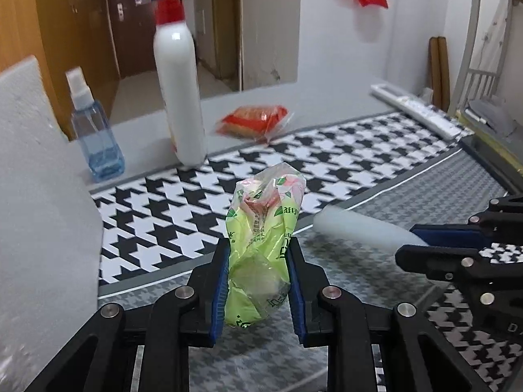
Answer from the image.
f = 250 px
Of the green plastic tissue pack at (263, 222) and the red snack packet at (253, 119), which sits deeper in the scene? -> Of the green plastic tissue pack at (263, 222) and the red snack packet at (253, 119), the more remote from the camera is the red snack packet.
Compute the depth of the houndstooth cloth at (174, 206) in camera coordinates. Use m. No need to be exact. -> The camera sees the houndstooth cloth at (174, 206) at a depth of 0.22 m.
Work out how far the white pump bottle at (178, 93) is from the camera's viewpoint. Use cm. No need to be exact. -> Along the camera's viewing axis, the white pump bottle at (178, 93) is 21 cm out.
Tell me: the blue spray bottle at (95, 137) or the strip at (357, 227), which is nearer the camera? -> When the blue spray bottle at (95, 137) and the strip at (357, 227) are compared by distance to the camera, the closer is the strip.
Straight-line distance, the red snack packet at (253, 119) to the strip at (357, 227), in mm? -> The actual distance between the red snack packet at (253, 119) and the strip at (357, 227) is close to 189 mm.
